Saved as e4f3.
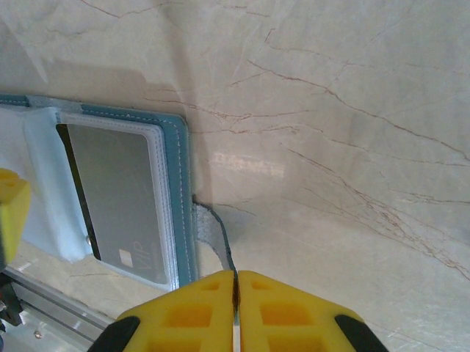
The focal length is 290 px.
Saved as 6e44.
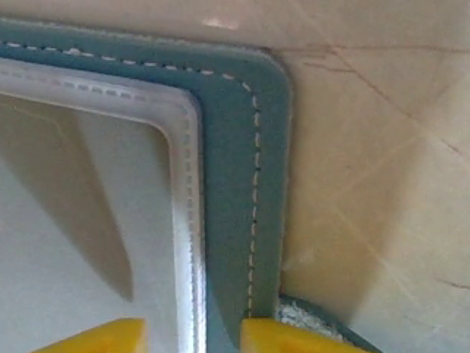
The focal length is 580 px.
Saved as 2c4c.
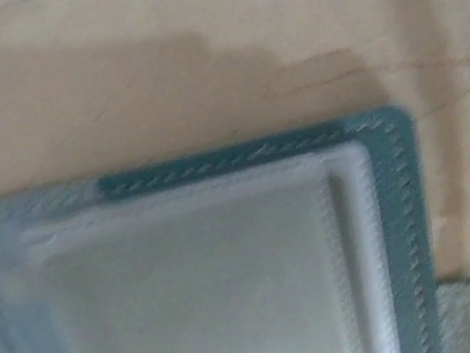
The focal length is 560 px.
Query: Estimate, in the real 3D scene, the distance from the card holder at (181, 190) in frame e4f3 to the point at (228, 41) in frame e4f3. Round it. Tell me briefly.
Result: I get 0.06 m.
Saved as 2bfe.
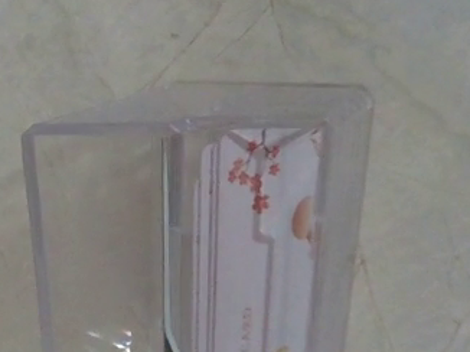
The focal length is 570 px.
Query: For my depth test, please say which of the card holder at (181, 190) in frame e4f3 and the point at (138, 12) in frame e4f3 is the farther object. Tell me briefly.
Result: The card holder at (181, 190) in frame e4f3.
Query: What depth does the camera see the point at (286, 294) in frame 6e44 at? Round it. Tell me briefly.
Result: Its depth is about 0.09 m.
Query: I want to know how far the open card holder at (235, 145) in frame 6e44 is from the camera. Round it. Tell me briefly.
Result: 0.07 m from the camera.
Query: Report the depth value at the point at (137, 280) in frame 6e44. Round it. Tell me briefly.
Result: 0.09 m from the camera.
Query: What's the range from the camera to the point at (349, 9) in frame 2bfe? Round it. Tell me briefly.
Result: The point at (349, 9) in frame 2bfe sits about 0.17 m away.
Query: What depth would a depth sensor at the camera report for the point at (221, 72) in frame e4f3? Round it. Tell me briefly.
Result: 0.10 m from the camera.
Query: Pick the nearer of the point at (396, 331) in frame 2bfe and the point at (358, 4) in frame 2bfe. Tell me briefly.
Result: Closer: the point at (358, 4) in frame 2bfe
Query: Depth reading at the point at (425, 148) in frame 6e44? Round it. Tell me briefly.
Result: Roughly 0.07 m from the viewpoint.
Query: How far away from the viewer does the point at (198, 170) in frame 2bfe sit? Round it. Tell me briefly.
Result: That's 0.18 m.
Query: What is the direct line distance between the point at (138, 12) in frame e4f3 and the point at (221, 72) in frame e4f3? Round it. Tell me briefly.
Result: They're about 0.04 m apart.
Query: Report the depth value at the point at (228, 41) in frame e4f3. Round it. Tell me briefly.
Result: Estimated at 0.10 m.
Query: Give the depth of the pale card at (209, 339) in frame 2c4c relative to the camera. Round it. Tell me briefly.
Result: Close to 0.10 m.
